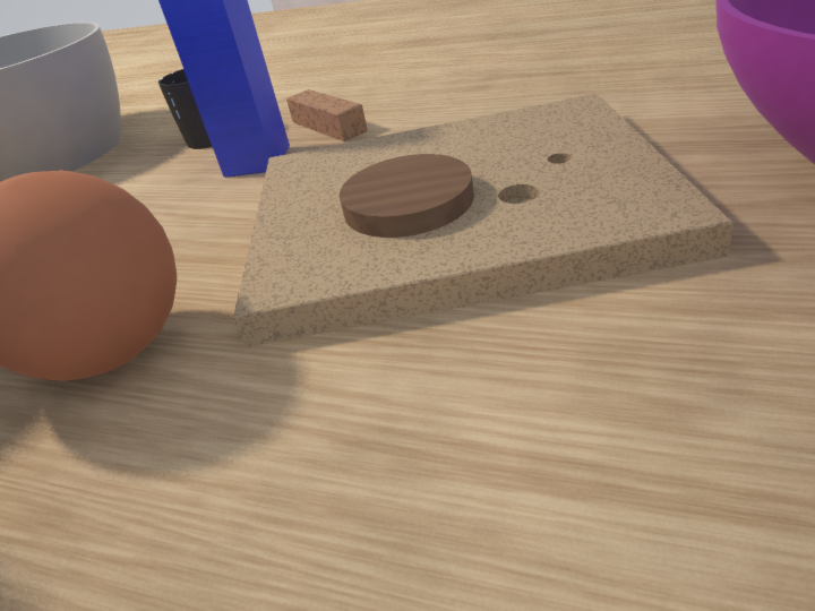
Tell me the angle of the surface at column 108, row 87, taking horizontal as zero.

roughly 78 deg

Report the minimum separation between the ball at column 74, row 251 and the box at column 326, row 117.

roughly 0.146m

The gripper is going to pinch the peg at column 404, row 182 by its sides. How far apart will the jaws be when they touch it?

roughly 0.052m

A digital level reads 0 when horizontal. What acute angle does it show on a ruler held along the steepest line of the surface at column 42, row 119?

roughly 78 deg

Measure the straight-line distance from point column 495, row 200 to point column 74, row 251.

roughly 0.143m

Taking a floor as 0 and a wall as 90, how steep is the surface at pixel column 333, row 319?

roughly 90 deg

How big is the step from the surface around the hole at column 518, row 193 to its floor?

roughly 0.006m

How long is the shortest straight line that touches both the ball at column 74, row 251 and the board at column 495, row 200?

roughly 0.020m

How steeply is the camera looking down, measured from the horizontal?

roughly 36 deg

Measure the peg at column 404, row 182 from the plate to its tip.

roughly 0.009m

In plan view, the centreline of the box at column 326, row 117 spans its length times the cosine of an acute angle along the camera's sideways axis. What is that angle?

roughly 51 deg

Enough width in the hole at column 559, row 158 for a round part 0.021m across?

no

